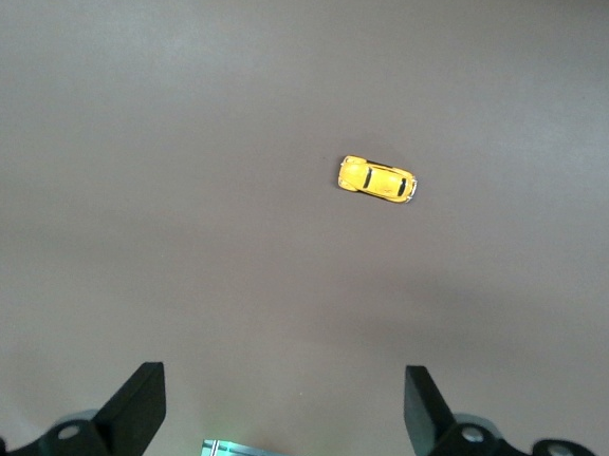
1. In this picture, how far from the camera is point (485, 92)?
about 561 mm
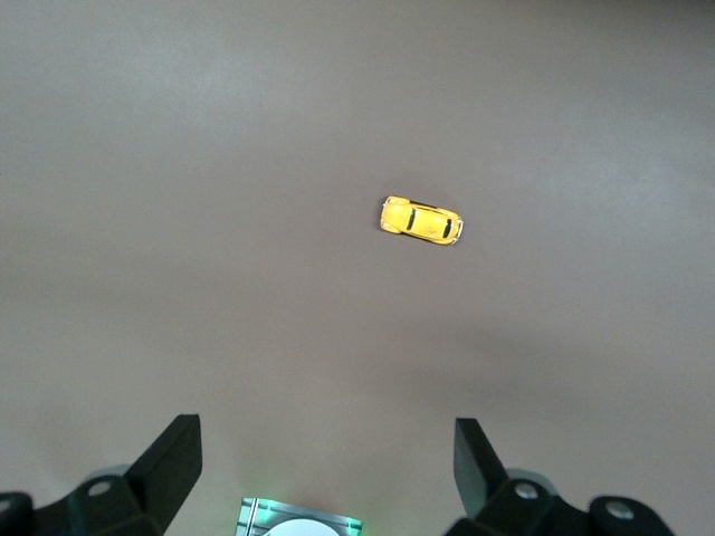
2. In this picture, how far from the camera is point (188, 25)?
about 546 mm
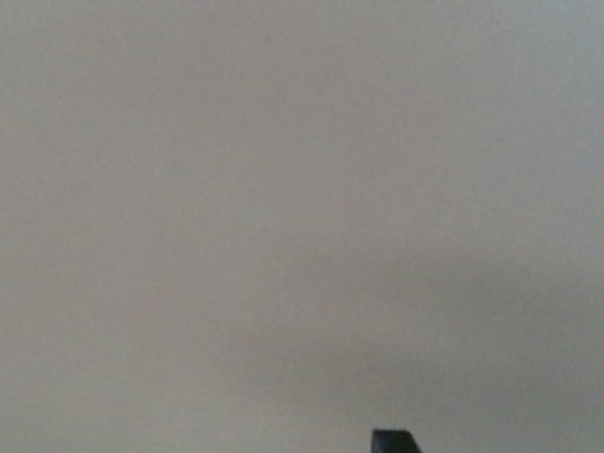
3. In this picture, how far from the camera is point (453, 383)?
about 632 mm
